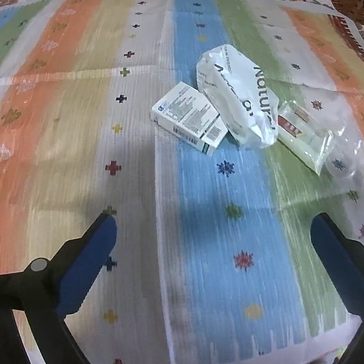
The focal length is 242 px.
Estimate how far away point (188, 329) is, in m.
0.19
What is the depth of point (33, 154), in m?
0.26
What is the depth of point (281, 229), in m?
0.27
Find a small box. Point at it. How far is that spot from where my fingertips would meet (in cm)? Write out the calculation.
Where the fingertips would meet: pixel (212, 212), depth: about 13.1 cm
Small box: pixel (188, 122), depth: about 30.6 cm
Forward = object depth - fingertip depth = 30.6 - 13.1 = 17.5 cm
Right of the fingertips: about -3.1 cm
Down from the fingertips: about -7.0 cm
Straight-line distance = sqrt(forward^2 + right^2 + down^2) = sqrt(17.5^2 + (-3.1)^2 + (-7.0)^2) = 19.1 cm
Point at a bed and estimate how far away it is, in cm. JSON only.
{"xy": [13, 134], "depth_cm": 27.1}
